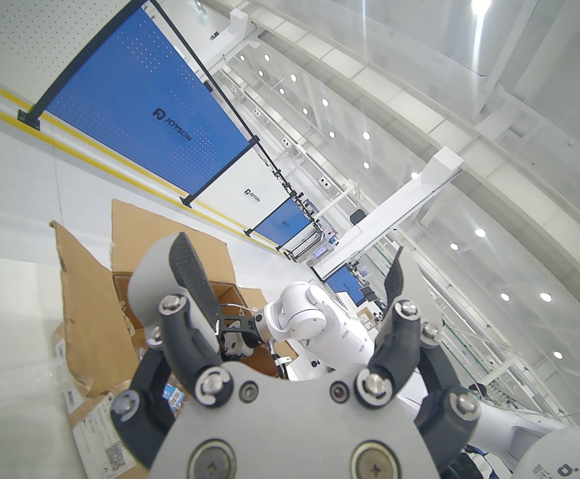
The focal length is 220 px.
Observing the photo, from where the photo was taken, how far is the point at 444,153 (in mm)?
6286

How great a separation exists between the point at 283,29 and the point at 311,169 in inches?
244.40

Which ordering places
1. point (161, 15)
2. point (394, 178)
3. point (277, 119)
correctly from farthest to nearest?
point (277, 119)
point (394, 178)
point (161, 15)

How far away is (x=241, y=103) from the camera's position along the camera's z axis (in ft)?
35.292

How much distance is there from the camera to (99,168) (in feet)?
5.312

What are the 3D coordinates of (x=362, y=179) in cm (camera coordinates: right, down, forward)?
(309.2, -276.1, 998.0)

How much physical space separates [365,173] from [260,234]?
24.863 ft

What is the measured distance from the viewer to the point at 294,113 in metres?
10.756

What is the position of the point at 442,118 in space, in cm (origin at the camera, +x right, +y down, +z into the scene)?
(470.9, -390.0, 668.2)

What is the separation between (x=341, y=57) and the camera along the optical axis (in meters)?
8.091

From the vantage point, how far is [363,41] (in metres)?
7.310

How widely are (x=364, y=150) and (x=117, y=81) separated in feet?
31.187

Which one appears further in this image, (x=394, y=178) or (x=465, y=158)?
(x=394, y=178)

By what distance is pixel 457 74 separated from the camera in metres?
5.800

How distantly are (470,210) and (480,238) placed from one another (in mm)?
1231

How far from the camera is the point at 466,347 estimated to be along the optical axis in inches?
334.21

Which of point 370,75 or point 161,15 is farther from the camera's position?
point 370,75

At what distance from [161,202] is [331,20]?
9.964 metres

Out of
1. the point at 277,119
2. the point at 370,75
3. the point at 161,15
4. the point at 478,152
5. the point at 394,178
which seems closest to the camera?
the point at 161,15

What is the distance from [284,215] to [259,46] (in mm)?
11352

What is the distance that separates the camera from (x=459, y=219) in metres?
7.921

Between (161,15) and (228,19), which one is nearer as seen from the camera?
(161,15)

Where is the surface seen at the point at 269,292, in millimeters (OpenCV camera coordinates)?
(-364, 754, 3072)
